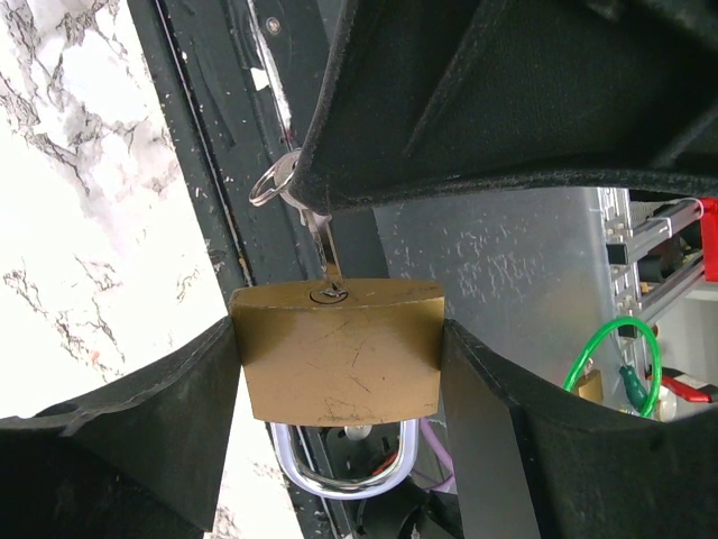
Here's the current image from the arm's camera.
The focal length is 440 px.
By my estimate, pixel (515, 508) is 73 mm from the camera.
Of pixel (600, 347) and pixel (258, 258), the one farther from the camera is pixel (600, 347).
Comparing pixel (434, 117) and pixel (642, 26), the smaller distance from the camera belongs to pixel (642, 26).
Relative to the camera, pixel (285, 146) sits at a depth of 353 mm.
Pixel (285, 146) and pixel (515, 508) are 326 mm apart.
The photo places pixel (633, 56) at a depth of 71 mm.
